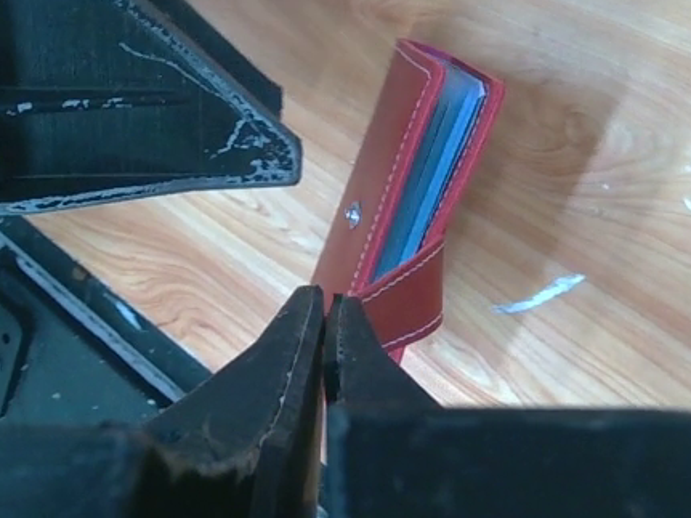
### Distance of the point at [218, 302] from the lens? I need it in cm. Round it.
roughly 30 cm

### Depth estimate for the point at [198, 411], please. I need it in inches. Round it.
roughly 3 in

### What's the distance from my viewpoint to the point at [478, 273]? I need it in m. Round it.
roughly 0.24 m

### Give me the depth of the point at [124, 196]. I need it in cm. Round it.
roughly 17 cm

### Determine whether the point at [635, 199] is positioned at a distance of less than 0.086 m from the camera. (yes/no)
no

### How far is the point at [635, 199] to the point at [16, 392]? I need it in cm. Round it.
roughly 33 cm

